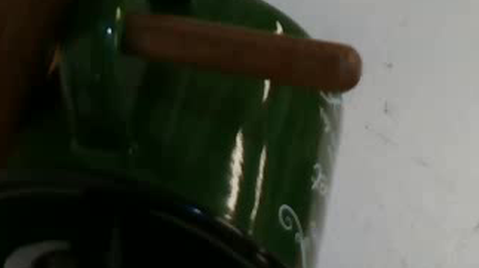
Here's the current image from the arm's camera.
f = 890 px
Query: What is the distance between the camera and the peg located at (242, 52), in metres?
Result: 0.162
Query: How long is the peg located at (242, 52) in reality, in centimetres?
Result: 4.5
